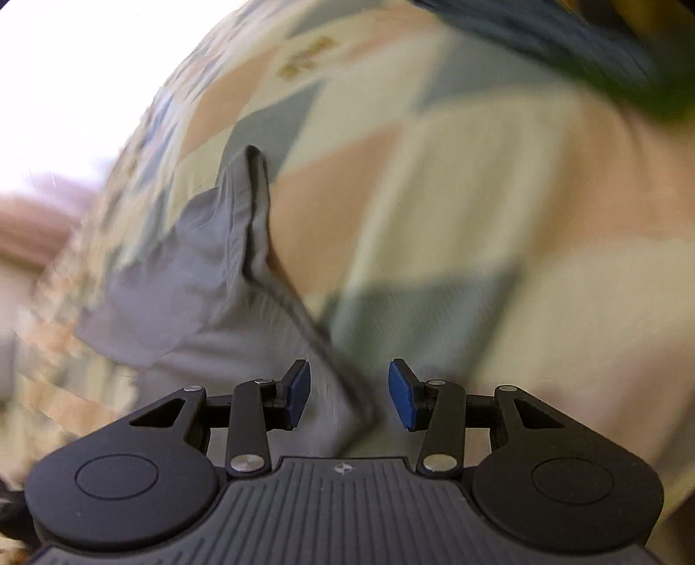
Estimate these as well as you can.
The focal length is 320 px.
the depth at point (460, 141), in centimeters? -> 18.4
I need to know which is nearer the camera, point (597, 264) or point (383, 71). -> point (597, 264)
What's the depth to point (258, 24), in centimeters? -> 44.9
